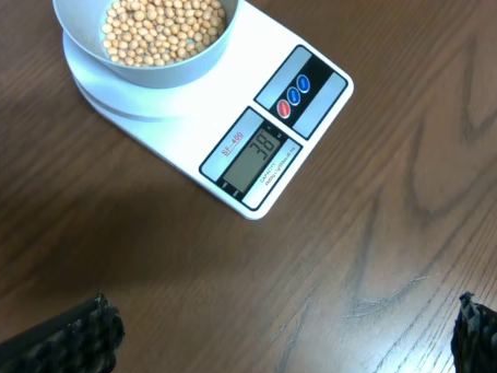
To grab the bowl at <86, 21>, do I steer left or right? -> Left
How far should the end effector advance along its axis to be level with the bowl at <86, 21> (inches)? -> 7.8 in
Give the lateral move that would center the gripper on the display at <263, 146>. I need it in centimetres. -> Left by 2.1 cm
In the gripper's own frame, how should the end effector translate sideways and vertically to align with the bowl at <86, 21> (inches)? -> Left by 5.5 in; up by 2.9 in
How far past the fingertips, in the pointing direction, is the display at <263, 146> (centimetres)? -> 20.1 cm
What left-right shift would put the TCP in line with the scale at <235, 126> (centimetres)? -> Left by 4.3 cm
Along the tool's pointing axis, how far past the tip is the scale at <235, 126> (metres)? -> 0.205 m
